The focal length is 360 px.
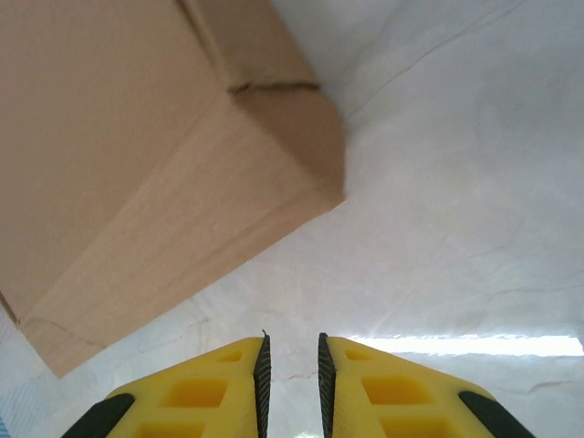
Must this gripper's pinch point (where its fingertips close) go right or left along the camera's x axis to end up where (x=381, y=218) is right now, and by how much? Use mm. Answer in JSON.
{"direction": "right", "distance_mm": 37}

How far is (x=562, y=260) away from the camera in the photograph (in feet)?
0.388

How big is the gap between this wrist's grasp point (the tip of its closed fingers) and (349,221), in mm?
76

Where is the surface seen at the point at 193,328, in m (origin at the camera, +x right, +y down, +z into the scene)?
(-0.063, 0.072, 0.239)

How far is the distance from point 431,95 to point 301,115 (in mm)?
46

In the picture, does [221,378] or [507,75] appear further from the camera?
[507,75]

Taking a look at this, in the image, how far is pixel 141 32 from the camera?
0.117m

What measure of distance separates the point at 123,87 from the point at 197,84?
0.121 ft

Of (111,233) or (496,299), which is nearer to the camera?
(496,299)

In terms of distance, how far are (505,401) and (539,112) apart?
11.1 centimetres

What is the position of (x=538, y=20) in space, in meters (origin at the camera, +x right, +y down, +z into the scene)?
(0.074, -0.059, 0.104)

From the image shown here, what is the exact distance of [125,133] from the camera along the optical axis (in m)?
0.136

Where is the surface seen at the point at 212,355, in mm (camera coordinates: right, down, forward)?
(-16, 29, 78)

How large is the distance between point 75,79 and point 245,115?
3.32 inches

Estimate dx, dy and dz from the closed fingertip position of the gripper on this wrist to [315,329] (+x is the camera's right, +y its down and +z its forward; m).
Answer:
(0.013, 0.021, 0.091)

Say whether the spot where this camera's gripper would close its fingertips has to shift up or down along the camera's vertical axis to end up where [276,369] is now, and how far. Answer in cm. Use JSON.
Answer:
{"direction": "down", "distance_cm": 5.1}

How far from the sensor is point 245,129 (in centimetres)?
11.2

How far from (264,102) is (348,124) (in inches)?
1.71

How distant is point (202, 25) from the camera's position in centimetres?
10.5

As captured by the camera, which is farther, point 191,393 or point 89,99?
point 89,99

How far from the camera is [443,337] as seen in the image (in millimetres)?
148

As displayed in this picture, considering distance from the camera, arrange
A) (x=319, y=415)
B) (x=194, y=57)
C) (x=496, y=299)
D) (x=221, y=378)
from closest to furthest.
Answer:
1. (x=221, y=378)
2. (x=194, y=57)
3. (x=496, y=299)
4. (x=319, y=415)

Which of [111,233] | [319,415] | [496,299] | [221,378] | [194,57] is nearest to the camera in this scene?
[221,378]

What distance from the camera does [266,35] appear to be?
0.127 meters

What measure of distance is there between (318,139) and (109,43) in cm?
8.2

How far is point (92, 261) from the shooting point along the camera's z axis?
0.184 metres

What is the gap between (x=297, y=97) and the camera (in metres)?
0.127
